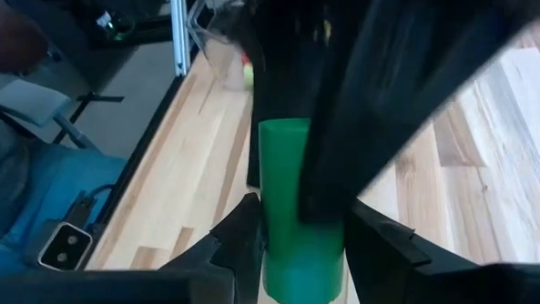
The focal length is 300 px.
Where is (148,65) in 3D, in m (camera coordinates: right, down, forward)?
(-0.884, -0.629, 2.186)

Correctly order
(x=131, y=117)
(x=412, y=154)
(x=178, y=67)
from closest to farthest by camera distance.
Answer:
(x=412, y=154), (x=178, y=67), (x=131, y=117)

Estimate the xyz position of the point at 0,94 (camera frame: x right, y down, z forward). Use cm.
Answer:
(-68.6, -14.7, 76.5)

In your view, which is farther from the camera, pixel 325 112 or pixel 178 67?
pixel 178 67

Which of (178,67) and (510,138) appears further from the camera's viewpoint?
(178,67)

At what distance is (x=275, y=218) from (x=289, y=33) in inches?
3.38

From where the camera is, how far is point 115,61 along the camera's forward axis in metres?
2.323

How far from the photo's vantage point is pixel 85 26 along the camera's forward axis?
60.6 cm

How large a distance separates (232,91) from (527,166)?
365 mm

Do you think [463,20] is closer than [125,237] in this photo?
Yes

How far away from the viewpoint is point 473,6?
0.069 m

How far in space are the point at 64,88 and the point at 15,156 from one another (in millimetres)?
1883

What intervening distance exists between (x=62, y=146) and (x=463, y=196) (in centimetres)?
89.8

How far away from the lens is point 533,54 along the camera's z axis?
13.96 inches

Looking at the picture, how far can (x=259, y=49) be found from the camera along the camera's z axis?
5.09 inches

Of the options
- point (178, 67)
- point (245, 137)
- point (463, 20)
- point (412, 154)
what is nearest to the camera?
point (463, 20)

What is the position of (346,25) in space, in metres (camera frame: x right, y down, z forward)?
(0.018, -0.030, 0.069)

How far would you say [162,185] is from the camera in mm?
366

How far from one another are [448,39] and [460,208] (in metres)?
0.245

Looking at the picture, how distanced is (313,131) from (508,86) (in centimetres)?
37.5

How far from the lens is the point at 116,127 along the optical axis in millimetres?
1803

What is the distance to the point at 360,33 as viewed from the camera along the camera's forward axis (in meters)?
0.065

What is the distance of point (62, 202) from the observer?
2.192ft
